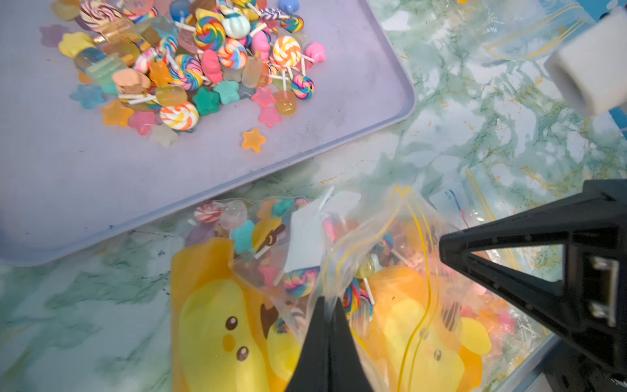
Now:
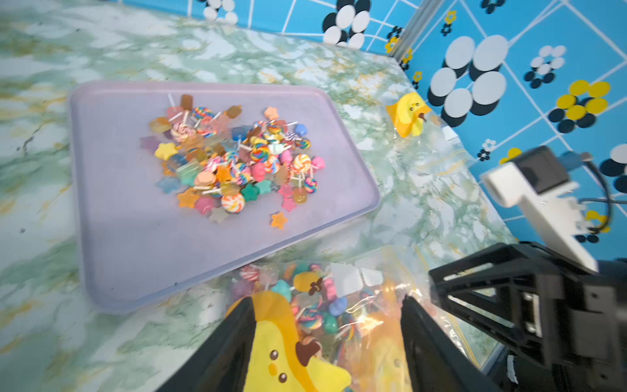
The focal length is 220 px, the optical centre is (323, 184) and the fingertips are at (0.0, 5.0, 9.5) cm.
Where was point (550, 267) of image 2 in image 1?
out of view
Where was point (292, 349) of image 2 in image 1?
[256, 315]
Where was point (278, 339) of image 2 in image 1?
[237, 303]
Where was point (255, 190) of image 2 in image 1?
[214, 97]
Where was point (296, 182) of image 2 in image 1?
[279, 83]
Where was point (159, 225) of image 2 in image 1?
[79, 151]
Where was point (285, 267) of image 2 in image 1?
[260, 204]
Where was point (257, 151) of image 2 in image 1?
[203, 30]
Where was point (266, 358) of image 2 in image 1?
[220, 327]
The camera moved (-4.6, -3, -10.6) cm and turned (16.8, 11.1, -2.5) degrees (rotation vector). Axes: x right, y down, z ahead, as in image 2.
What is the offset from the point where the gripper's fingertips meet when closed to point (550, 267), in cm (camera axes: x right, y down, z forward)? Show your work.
In image 1: out of view, so can't triangulate
Depth by eye ≈ 15.5 cm
Right of the camera ≈ 16.0 cm
Down from the camera ≈ 5.6 cm
Offset = (right, down, depth) - fingertips = (16.0, 5.6, 15.5) - (0.0, 5.0, 9.5) = (16.0, 0.6, 6.0) cm
Between the fingers? no
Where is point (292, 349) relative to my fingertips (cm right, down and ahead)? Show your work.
In image 1: (256, 315)
Lens distortion: small
Corrected for the turn = (256, 315) rotated by (-16.8, -11.1, 2.5) degrees = (167, 442)
Disparity in x = 167 - 292 = -125 px
Pixels from centre = 167 - 323 = -156 px
Depth = (focal length · move right - pixels from centre · move ahead) / disparity = (220 · (-4.6) - (-156) · (-10.6)) / (-125) = (-1012 - 1653.6) / (-125) = -2665.6 / (-125) = 21.3 cm
Right of the camera ≈ -3.1 cm
Down from the camera ≈ 15.0 cm
Offset = (right, down, depth) - fingertips = (-3.1, 15.0, 21.3) - (0.0, 5.0, 9.5) = (-3.1, 10.0, 11.8) cm
Between the fingers? no
